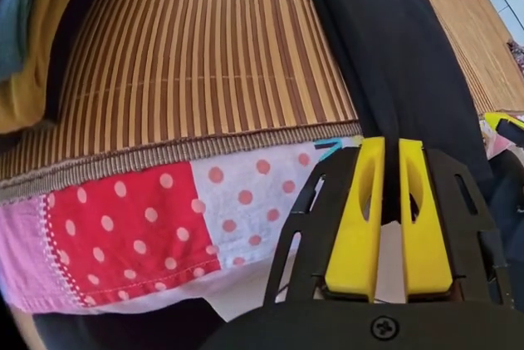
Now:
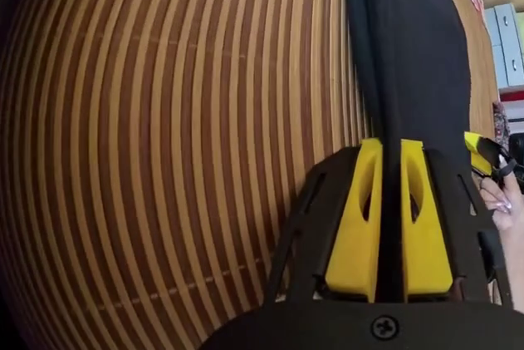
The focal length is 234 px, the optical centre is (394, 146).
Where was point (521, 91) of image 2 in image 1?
out of view
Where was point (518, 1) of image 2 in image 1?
out of view
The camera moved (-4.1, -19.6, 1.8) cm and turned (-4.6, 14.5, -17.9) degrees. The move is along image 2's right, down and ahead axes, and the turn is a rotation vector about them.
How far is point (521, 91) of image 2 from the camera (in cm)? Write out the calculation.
In image 1: out of view, so can't triangulate
Depth by eye ≈ 233.4 cm
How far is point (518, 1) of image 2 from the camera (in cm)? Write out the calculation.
In image 1: out of view, so can't triangulate
Depth by eye ≈ 205.3 cm
